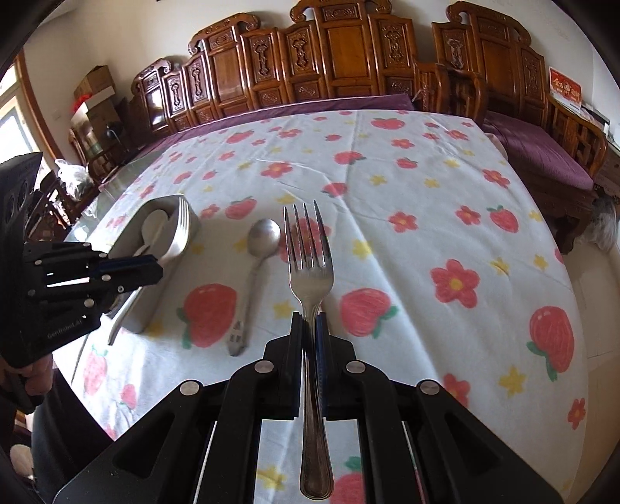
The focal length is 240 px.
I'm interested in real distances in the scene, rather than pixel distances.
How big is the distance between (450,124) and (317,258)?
1.784 ft

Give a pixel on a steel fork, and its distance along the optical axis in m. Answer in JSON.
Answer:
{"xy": [309, 264], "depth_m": 0.148}

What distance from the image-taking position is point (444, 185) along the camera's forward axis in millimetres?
295

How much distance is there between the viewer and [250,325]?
0.223 meters

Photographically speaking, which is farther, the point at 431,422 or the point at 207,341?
the point at 207,341

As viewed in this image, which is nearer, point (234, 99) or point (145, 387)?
point (145, 387)

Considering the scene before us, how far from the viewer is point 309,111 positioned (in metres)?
0.914

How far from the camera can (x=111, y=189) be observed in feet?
2.210

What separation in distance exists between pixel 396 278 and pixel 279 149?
363mm

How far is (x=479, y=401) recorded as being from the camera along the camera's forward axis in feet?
0.438

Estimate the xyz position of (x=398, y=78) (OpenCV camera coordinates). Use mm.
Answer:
(438, -895, 853)

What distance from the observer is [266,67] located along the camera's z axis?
970mm

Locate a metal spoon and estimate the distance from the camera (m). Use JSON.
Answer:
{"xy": [260, 248], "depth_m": 0.276}

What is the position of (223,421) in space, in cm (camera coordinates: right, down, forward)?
(-2.3, 4.3, 5.2)

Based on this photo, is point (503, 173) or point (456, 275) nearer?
point (456, 275)

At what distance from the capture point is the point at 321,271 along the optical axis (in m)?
0.143

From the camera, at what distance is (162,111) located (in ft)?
4.146

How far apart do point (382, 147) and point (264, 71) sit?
43.31 inches

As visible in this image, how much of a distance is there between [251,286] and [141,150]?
1.872 meters
